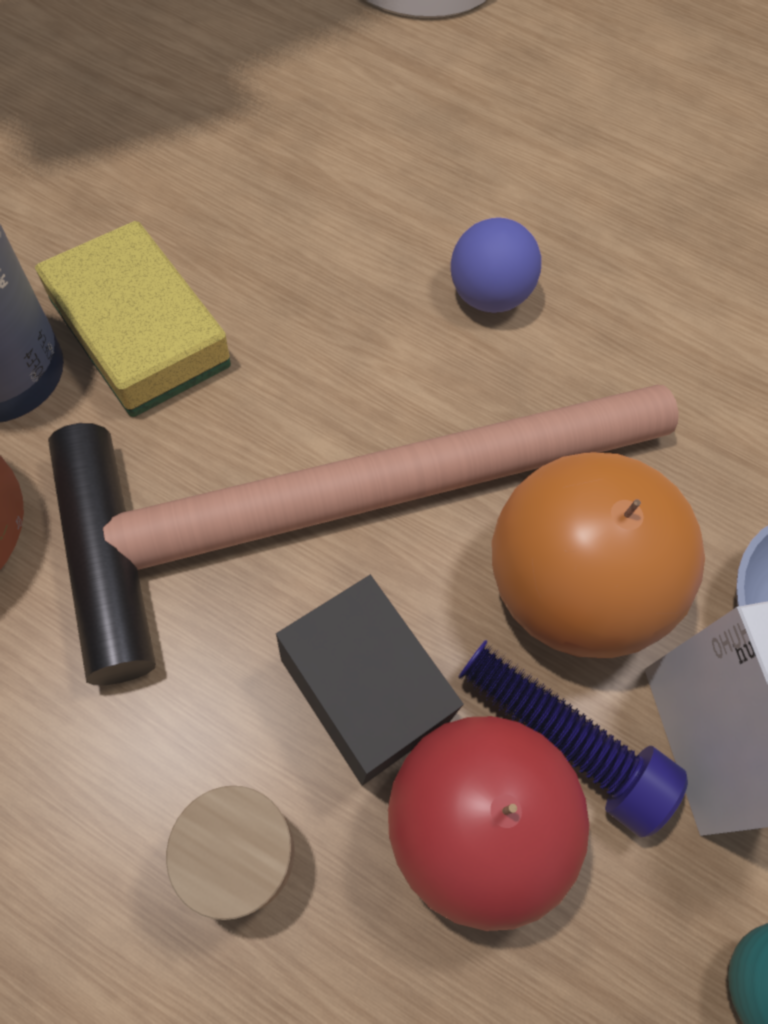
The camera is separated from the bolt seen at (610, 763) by 29.8 cm.
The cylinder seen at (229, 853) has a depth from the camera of 26.3 cm.
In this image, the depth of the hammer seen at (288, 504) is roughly 33.4 cm.
